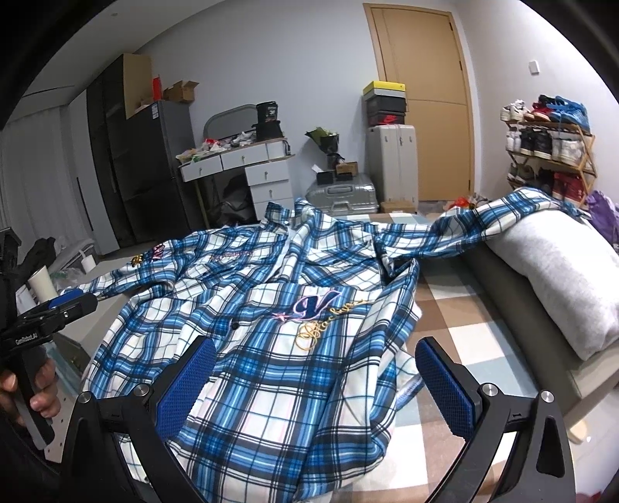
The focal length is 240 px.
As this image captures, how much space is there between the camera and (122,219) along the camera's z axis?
1948 millimetres

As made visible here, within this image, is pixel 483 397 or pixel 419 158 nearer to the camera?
pixel 483 397

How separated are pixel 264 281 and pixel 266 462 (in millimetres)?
319

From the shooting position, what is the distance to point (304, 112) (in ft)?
5.834

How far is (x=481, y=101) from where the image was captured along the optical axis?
139.1cm

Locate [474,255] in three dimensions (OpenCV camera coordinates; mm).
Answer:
(281, -24, 358)

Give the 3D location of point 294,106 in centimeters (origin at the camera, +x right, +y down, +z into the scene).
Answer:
(-18.2, -142.8, 175.8)

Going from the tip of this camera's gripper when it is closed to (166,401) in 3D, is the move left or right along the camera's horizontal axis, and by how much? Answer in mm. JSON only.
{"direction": "left", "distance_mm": 54}

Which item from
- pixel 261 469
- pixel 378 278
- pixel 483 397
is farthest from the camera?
pixel 378 278

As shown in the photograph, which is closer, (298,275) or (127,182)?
(298,275)

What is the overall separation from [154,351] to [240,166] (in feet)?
5.546

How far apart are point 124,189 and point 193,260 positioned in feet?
6.985

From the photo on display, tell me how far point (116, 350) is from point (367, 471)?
432 mm

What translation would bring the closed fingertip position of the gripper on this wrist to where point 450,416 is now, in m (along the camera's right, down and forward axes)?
(0.052, 0.021, -0.060)

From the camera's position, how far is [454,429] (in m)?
0.063

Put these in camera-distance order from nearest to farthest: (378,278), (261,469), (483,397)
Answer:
1. (483,397)
2. (261,469)
3. (378,278)

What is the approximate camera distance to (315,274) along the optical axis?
0.443 meters

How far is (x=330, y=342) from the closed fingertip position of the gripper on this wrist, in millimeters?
164

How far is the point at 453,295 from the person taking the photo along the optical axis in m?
0.339

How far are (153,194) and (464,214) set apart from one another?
2.333 metres

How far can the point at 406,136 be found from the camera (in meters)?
1.422

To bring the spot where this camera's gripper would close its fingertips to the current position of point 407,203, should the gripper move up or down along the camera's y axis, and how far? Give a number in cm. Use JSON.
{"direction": "up", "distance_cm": 50.8}

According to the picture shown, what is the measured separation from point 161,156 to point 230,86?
91.7cm

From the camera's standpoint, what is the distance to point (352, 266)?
0.447 metres

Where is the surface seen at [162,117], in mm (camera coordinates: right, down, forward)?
(-1297, -1290, 1420)

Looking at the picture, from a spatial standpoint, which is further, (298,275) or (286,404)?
(298,275)

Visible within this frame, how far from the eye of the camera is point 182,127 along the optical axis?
1.698 m
